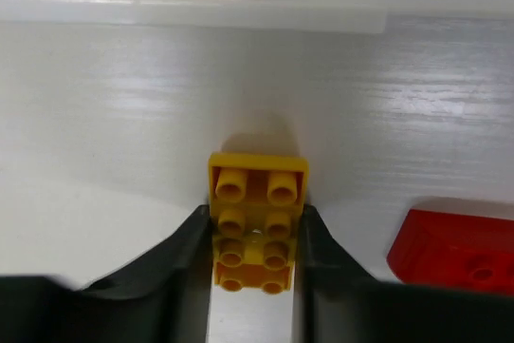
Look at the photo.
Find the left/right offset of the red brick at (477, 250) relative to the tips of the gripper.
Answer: Right 8.4 cm.
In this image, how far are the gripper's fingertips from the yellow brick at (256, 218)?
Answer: ~1.8 cm.
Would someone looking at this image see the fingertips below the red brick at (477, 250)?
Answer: No.
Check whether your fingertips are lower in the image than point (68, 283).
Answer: No.
